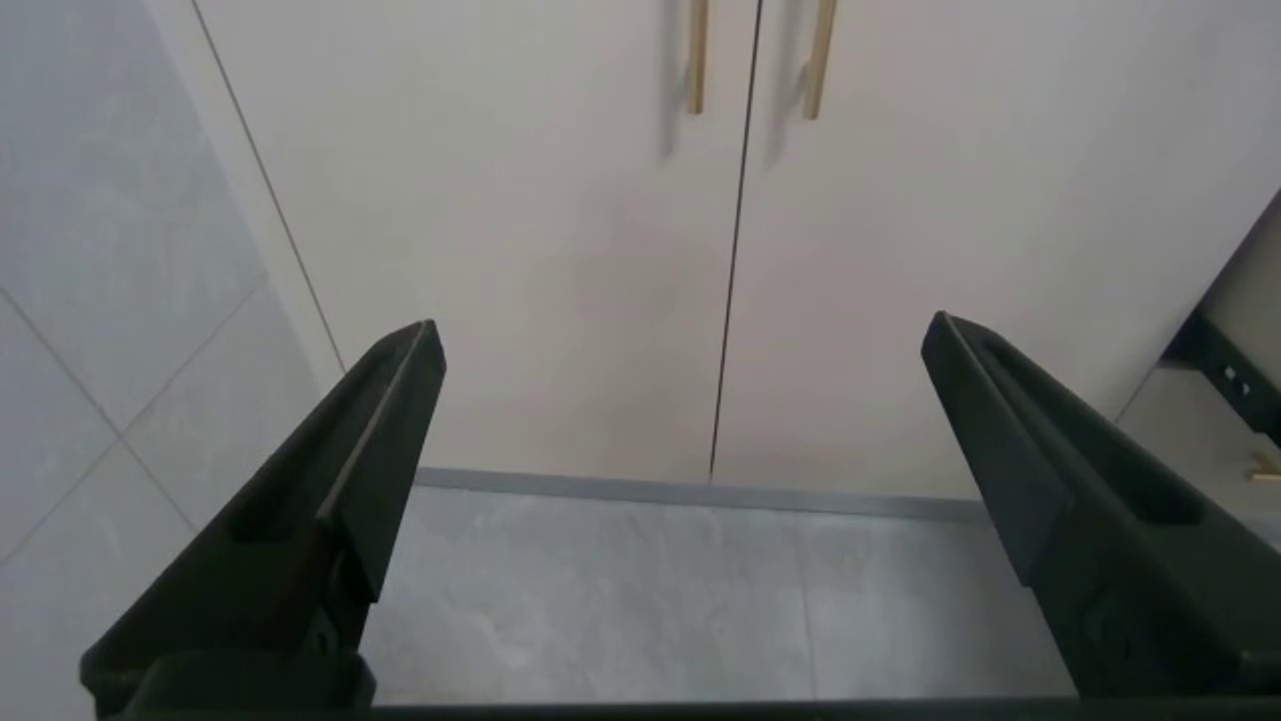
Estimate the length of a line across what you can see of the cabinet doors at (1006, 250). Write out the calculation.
Real size: about 40.2 cm
Endpoints: (737, 250), (1233, 250)
Apparent size = 1233 - 737 = 496 px
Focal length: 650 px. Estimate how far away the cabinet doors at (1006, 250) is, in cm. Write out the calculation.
Distance from the camera = focal length * real size / apparent size = 650 * 40.2 / 496 = 52.7 cm
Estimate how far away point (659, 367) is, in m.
0.66
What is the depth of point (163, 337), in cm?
47.9
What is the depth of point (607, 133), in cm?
49.2
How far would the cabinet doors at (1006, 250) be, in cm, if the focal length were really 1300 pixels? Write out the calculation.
Distance from the camera = focal length * real size / apparent size = 1300 * 40.2 / 496 = 105.4 cm
